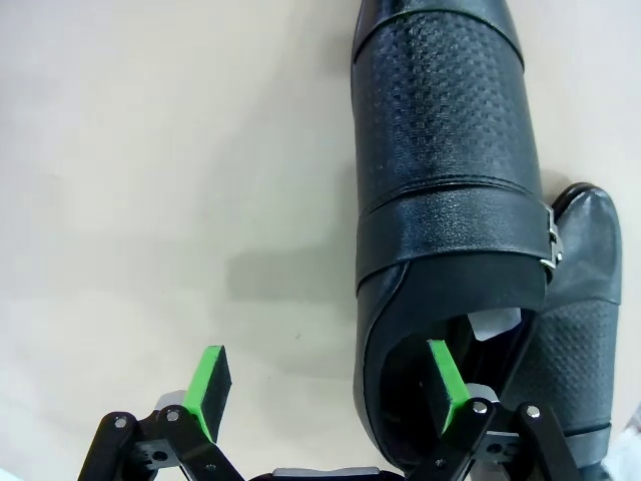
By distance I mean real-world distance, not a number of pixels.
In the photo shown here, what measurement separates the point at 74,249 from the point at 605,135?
0.35m

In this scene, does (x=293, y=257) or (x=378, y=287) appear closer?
(x=378, y=287)

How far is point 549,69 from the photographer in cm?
16.3

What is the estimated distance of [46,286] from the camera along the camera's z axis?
211mm

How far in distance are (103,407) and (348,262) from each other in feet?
0.79

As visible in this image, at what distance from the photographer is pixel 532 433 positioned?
76mm

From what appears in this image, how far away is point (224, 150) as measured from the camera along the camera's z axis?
0.18m

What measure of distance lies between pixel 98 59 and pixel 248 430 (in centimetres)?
27.3

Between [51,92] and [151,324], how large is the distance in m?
0.16

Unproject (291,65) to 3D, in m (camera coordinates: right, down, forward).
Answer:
(-0.014, -0.091, 0.167)

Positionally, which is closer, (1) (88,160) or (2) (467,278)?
(2) (467,278)

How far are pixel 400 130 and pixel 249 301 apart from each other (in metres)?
0.14

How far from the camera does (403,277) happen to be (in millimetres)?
111

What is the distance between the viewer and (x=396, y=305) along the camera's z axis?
11.1cm

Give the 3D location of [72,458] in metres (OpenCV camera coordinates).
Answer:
(-0.276, 0.233, 0.286)

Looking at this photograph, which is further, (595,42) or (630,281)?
(630,281)

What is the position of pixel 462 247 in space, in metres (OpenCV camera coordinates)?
(0.042, 0.000, 0.104)

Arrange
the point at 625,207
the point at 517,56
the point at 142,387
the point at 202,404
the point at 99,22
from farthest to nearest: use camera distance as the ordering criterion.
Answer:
the point at 142,387, the point at 625,207, the point at 99,22, the point at 517,56, the point at 202,404

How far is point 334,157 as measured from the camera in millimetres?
183

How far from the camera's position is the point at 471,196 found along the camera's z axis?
0.357ft

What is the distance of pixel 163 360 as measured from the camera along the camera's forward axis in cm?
22.9

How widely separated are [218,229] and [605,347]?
0.24 m

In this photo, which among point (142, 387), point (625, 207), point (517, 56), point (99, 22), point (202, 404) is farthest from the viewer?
point (142, 387)
